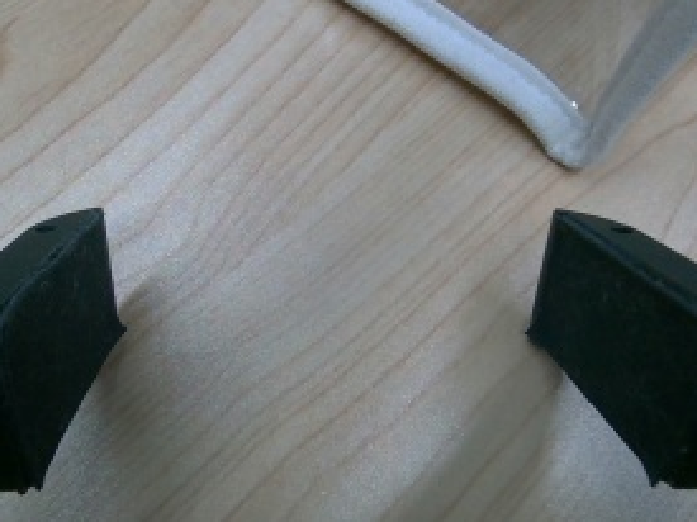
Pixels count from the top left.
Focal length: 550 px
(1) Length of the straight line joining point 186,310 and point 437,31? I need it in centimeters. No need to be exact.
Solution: 9 centimeters.
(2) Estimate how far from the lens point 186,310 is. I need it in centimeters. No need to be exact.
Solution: 11 centimeters.
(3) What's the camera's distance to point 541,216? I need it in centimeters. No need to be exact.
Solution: 12 centimeters.
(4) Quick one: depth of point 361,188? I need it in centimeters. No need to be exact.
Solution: 12 centimeters.
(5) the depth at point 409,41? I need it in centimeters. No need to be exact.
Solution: 14 centimeters.
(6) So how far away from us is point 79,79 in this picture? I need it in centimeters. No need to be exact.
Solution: 13 centimeters.
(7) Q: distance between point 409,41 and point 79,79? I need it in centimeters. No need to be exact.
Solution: 8 centimeters.
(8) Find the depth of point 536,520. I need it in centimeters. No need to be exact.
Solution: 10 centimeters.
